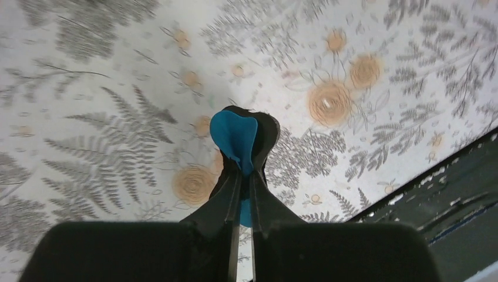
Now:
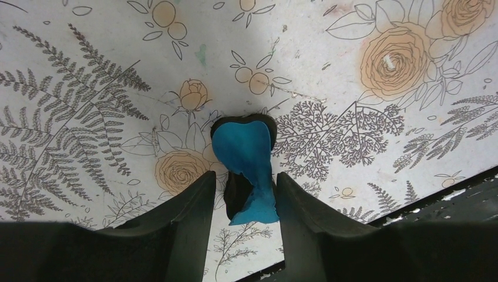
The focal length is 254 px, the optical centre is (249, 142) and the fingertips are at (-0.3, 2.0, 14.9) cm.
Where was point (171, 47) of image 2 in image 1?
[193, 97]
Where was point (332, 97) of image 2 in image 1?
[294, 126]
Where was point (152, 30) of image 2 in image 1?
[182, 87]
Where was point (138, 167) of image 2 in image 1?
[162, 180]
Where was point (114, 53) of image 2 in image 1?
[157, 101]
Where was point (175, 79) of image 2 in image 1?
[194, 116]
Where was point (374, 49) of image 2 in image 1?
[315, 95]
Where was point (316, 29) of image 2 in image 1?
[279, 85]
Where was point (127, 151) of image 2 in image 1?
[155, 167]
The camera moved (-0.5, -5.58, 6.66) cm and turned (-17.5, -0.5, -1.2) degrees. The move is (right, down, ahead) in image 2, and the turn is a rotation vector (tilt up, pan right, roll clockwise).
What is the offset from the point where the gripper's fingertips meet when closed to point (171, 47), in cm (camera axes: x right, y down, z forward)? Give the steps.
Match in image 1: (193, 97)
Lens distortion: small
Corrected for the turn = (193, 97) rotated by (17.5, 0.5, 1.2) degrees = (191, 8)
Disparity in y = 8 - 47 = -39 px
Pixels from centre = 8 - 142 = -134 px
Depth = (focal length * move down - pixels from centre * move ahead) / disparity = (254 * (-5.58) - (-134) * 6.66) / (-39) = (-1417.32 - (-892.44)) / (-39) = -524.88 / (-39) = 13.5 cm
Right of the camera = (x - centre x) * depth / focal length = (171 - 249) * 13.5 / 254 = -4.1 cm
Down from the camera = (y - centre y) * depth / focal length = (47 - 142) * 13.5 / 254 = -5.0 cm
From the fingertips = (right, down, depth) - fingertips = (-4.1, -5.0, 13.5) - (-0.3, 2.0, 14.9) = (-3.8, -7.0, -1.4) cm
Would the fingertips close on that exact spot? no
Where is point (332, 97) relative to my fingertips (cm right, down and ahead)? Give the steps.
Match in image 1: (294, 126)
Lens distortion: small
Corrected for the turn = (294, 126) rotated by (17.5, 0.5, 1.2) degrees = (301, 45)
Disparity in y = 45 - 97 = -52 px
Pixels from centre = 45 - 142 = -97 px
Depth = (focal length * move down - pixels from centre * move ahead) / disparity = (254 * (-5.58) - (-97) * 6.66) / (-52) = (-1417.32 - (-646.02)) / (-52) = -771.3 / (-52) = 14.8 cm
Right of the camera = (x - centre x) * depth / focal length = (332 - 249) * 14.8 / 254 = 4.8 cm
Down from the camera = (y - centre y) * depth / focal length = (97 - 142) * 14.8 / 254 = -2.6 cm
From the fingertips = (right, down, depth) - fingertips = (4.8, -2.6, 14.8) - (-0.3, 2.0, 14.9) = (5.1, -4.6, -0.1) cm
Would the fingertips close on that exact spot? no
